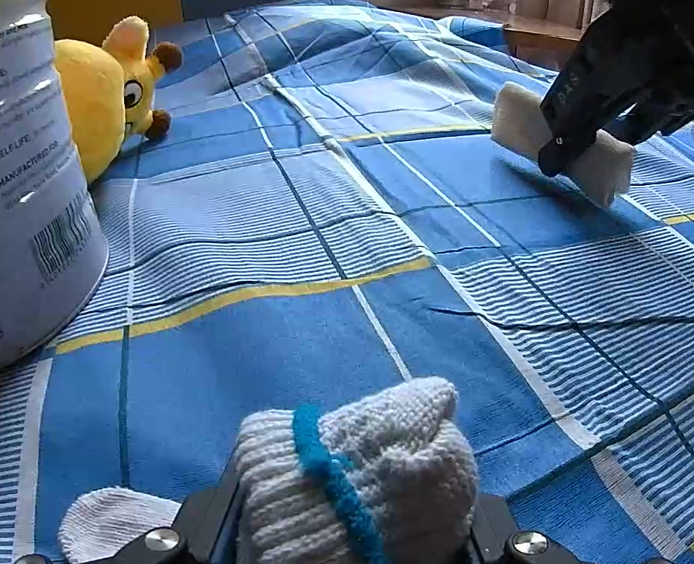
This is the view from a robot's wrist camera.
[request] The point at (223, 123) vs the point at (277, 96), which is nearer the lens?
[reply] the point at (223, 123)
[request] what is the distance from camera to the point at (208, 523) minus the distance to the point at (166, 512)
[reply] -2.6 cm
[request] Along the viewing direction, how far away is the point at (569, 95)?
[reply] 17.4 cm
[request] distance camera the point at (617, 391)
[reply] 13.7 cm
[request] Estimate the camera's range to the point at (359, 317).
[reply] 17.2 cm
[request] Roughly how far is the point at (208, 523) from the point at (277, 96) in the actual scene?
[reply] 40.5 cm
